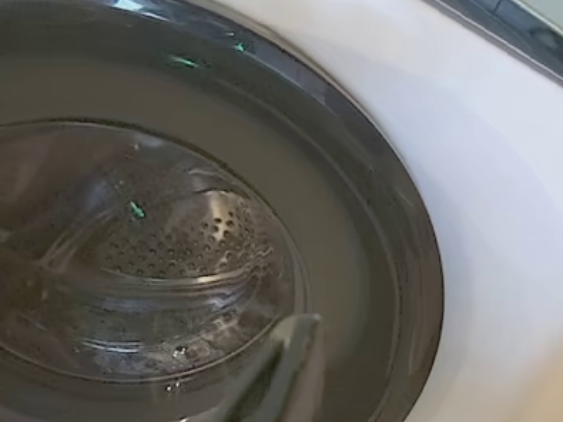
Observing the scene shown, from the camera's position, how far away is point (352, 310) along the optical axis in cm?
55.2

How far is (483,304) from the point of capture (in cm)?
58.5

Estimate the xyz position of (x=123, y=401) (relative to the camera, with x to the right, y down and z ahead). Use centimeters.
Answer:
(-13.0, 16.2, 64.8)

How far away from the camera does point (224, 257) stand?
58.2 cm

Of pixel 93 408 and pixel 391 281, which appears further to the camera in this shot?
pixel 93 408

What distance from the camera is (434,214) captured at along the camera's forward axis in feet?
1.774

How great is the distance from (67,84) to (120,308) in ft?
0.665

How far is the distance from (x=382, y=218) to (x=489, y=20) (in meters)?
0.163

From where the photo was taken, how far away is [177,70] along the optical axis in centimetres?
46.3

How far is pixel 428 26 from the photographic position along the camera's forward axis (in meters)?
0.481

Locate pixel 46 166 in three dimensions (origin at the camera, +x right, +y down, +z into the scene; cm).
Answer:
(-15.8, -3.1, 54.1)

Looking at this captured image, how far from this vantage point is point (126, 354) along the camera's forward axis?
2.071ft

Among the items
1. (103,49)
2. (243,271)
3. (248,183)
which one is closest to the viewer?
(103,49)

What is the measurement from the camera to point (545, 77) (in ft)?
1.634

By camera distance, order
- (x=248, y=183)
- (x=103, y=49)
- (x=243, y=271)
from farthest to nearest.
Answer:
(x=243, y=271), (x=248, y=183), (x=103, y=49)

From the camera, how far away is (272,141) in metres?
0.487

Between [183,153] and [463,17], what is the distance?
0.715ft

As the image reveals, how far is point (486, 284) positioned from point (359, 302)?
0.115 m

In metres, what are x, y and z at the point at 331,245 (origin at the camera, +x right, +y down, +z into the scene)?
(0.037, 0.026, 0.529)

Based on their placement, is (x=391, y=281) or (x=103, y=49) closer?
(x=103, y=49)

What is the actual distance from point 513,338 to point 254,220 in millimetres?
254

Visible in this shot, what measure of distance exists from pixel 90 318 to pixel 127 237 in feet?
0.275

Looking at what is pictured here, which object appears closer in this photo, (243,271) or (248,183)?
(248,183)
